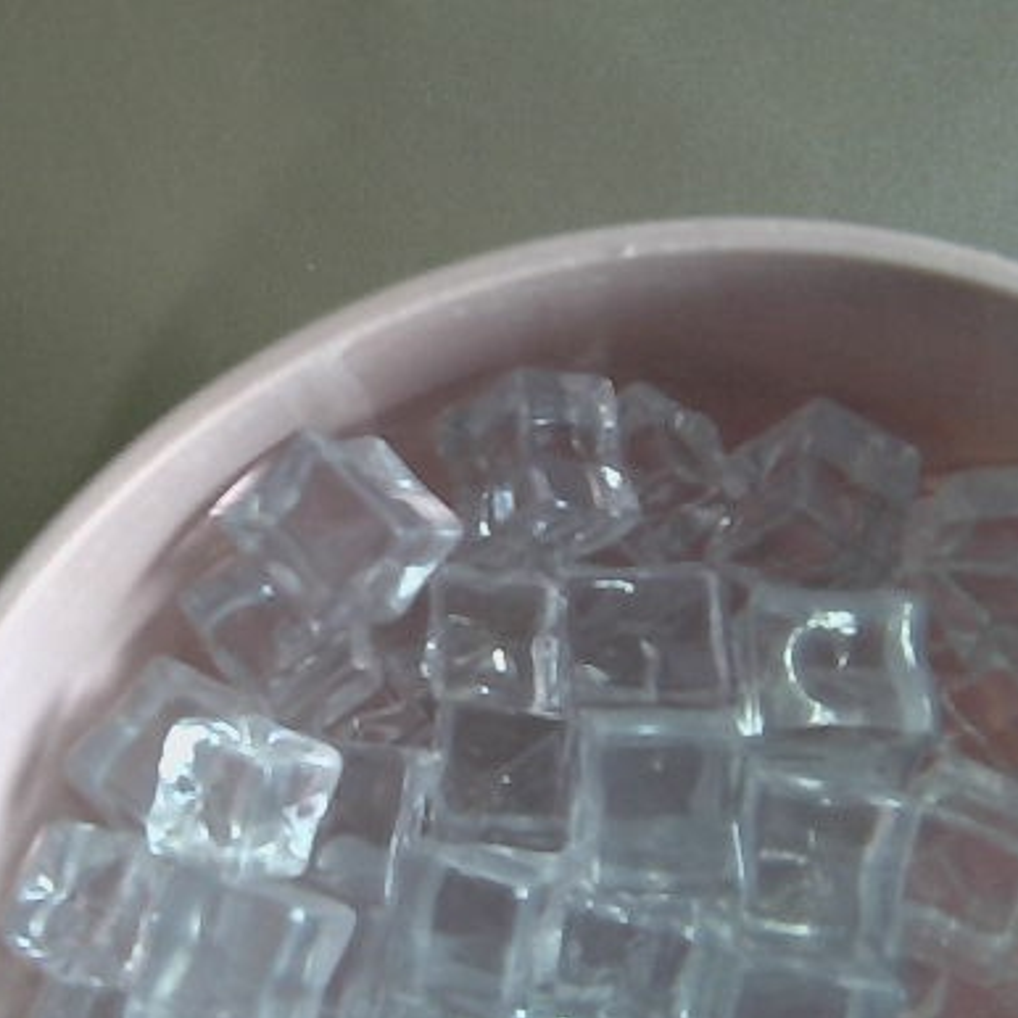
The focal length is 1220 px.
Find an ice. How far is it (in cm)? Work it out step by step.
Pixel: (241, 953)
Opposite edges: (146, 945), (321, 1004)
Span in the image = sqrt((321 - 146)^2 + (1004 - 945)^2) = 185 px
Real span ≈ 2.6 cm
Distance from the camera = focal length * real span / span in the image = 1220 * 2.6 / 185 = 17.1 cm
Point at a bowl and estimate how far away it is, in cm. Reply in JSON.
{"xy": [966, 352], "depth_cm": 15.0}
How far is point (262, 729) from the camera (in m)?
0.175
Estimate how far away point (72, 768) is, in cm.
18.1
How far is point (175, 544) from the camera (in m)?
0.172
